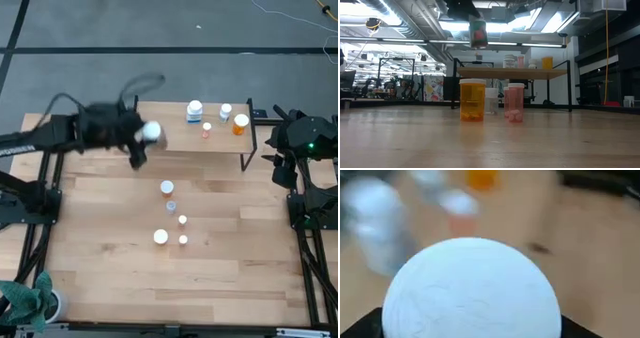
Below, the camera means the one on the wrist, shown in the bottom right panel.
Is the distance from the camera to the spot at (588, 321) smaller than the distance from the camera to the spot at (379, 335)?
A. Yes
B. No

B.

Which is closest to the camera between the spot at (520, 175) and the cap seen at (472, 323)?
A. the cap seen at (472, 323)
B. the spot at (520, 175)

A.

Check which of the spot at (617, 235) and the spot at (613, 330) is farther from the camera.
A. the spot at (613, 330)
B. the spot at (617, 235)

B.

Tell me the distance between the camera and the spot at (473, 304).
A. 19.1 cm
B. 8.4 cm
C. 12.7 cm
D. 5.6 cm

B.

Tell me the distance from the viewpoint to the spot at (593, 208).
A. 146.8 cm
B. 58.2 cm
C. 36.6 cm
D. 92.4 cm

B.

